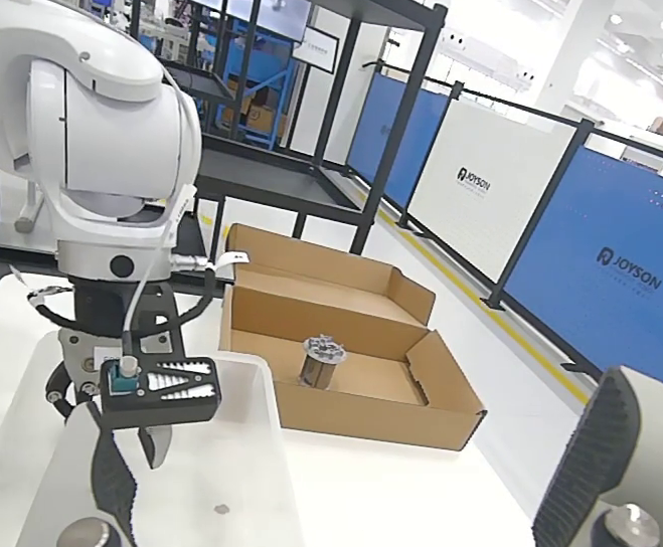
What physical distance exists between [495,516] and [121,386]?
15.52 inches

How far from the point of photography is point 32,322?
57.1cm

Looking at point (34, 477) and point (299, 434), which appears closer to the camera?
point (34, 477)

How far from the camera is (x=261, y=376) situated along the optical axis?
45.3 centimetres

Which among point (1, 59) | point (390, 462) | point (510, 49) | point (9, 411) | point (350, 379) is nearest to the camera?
point (1, 59)

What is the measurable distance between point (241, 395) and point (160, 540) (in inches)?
6.21

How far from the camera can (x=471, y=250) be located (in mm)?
3252

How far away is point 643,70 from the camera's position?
4.983m

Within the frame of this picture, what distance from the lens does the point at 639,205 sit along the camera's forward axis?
227.1cm

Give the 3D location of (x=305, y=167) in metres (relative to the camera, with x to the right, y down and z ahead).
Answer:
(-0.075, -0.264, 1.325)

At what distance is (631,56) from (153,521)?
20.052 feet

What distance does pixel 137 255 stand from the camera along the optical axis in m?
0.347

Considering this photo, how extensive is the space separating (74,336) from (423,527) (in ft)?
1.120

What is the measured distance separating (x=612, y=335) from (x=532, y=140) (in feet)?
4.324

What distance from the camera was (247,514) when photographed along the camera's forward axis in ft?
1.280

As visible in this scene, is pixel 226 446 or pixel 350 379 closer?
pixel 226 446

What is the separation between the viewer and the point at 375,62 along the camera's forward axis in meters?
4.366

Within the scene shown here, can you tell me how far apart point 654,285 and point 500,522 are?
2114 mm

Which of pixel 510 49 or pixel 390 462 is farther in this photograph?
pixel 510 49

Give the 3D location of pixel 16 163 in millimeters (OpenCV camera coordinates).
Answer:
(-213, -72, 346)

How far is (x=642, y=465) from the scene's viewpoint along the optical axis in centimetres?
7.1

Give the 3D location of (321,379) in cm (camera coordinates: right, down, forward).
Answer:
(-1.7, 14.1, 60.8)

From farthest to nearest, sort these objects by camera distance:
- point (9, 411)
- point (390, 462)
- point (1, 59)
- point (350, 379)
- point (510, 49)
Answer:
point (510, 49)
point (350, 379)
point (390, 462)
point (9, 411)
point (1, 59)
